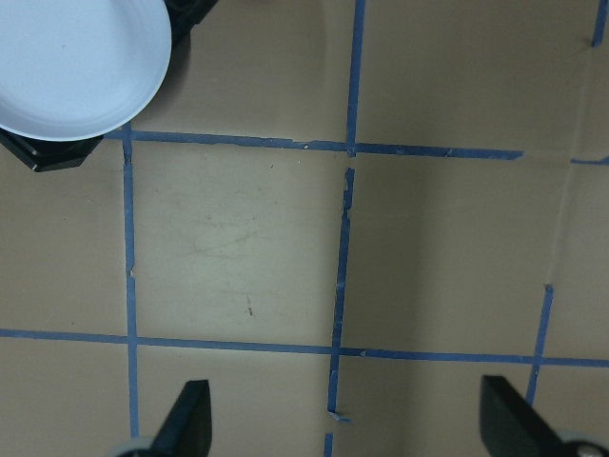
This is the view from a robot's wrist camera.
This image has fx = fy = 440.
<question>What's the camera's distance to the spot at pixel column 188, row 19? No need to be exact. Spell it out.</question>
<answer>Four hundred thirty-two millimetres.</answer>
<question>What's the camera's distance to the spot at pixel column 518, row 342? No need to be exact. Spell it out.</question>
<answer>Five hundred nineteen millimetres.</answer>
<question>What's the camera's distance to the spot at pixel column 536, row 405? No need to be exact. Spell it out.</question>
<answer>Five hundred thirty-seven millimetres.</answer>
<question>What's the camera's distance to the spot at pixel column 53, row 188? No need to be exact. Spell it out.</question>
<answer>Four hundred eighty-three millimetres.</answer>
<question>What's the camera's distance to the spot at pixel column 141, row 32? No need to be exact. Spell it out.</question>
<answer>Four hundred twenty-six millimetres.</answer>
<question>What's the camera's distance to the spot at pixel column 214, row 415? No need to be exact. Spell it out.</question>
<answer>Five hundred forty-three millimetres.</answer>
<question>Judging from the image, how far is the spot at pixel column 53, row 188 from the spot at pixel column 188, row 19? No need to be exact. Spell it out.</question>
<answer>Two hundred thirty-four millimetres.</answer>
